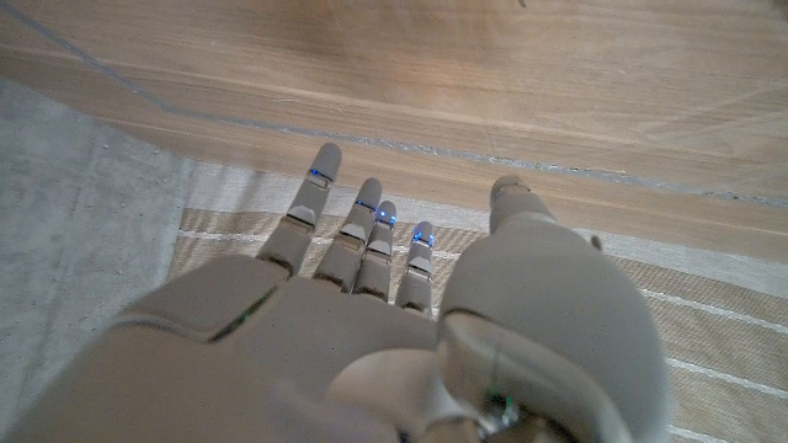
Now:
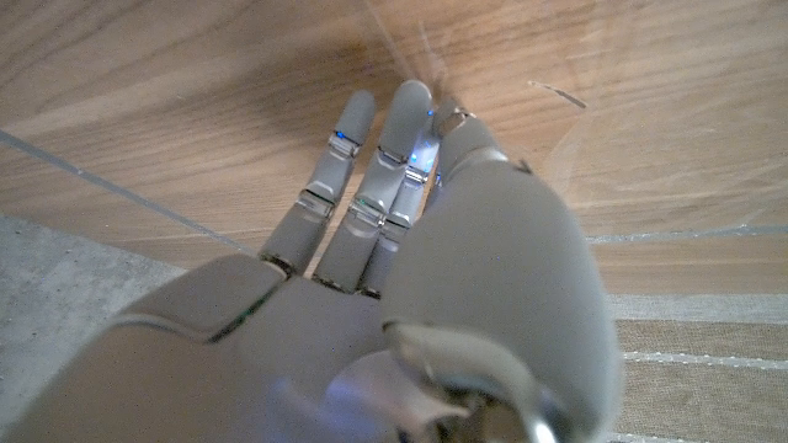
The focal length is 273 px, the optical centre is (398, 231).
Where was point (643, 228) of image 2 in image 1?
[552, 160]
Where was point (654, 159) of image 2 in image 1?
[573, 90]
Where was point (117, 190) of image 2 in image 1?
out of view
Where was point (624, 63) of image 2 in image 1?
out of view
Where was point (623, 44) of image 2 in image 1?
out of view
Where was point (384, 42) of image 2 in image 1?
out of view
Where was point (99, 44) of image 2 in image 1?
out of view
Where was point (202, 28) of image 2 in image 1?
out of view
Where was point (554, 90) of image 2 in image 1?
out of view
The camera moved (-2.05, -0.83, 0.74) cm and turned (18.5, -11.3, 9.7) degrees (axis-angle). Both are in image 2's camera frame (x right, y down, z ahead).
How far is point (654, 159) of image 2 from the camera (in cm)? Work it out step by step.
Same point in image 1: (573, 90)
Lens distortion: small, but non-square pixels can throw off triangulation
Depth ≈ 17.7 cm
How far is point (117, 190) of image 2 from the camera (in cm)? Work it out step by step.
Same point in image 1: out of view, so can't triangulate
Depth ≈ 25.3 cm
